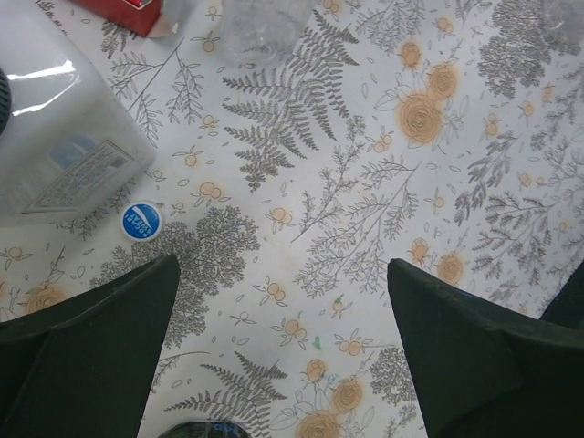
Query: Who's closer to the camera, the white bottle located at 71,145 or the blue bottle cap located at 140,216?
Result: The white bottle
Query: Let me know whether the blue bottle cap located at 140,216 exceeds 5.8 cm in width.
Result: No
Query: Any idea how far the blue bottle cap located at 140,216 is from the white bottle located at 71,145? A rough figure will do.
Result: Approx. 12 cm
